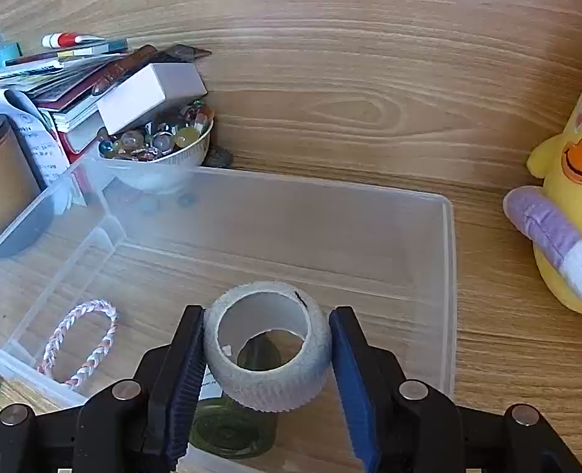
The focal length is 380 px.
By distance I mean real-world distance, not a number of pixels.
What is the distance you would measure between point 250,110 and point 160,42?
0.373ft

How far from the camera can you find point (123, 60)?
27.0 cm

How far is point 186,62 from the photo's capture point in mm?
313

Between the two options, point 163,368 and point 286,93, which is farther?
point 286,93

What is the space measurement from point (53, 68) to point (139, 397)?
298mm

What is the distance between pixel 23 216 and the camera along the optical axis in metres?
0.20

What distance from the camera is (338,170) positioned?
0.35 metres

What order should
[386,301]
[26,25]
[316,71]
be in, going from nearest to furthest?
1. [386,301]
2. [316,71]
3. [26,25]

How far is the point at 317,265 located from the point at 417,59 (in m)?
0.18

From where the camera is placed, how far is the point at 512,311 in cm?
22.4

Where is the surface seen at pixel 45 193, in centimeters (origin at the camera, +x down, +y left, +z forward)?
(-2.9, 16.8, 22.2)

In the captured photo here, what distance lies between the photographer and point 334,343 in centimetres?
10.7

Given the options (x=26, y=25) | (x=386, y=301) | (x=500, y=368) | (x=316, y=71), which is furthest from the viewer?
(x=26, y=25)

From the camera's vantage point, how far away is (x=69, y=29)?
0.33 meters

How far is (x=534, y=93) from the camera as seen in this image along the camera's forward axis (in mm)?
248

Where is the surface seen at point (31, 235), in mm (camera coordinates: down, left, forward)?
(1, 172, 212)

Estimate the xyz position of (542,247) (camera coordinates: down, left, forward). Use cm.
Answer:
(0.7, -14.1, 18.0)

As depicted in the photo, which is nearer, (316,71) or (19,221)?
(19,221)

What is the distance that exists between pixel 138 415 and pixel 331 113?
29.9 centimetres

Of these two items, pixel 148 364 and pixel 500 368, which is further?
pixel 500 368

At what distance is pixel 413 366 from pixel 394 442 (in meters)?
0.15

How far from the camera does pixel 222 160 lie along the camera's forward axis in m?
0.36

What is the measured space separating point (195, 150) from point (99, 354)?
7.13 inches
